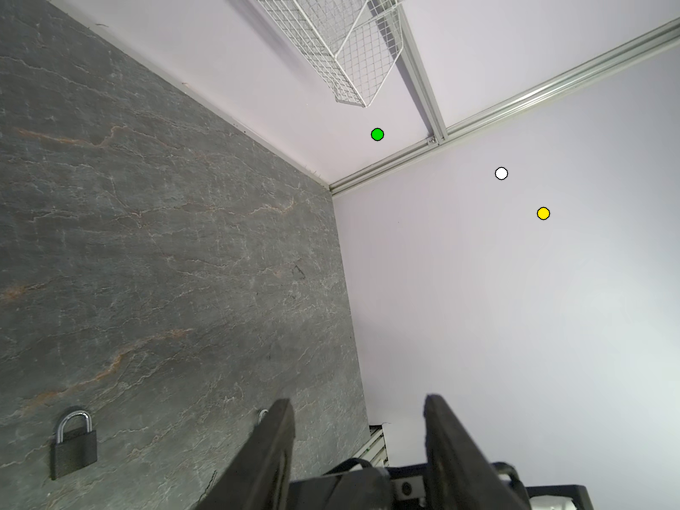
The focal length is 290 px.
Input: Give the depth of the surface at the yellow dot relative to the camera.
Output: 70.6 centimetres
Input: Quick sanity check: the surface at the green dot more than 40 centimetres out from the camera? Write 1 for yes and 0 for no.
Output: 1
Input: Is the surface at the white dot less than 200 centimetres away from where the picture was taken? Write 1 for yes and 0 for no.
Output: 1
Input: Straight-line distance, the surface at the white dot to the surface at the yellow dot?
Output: 14.7 centimetres
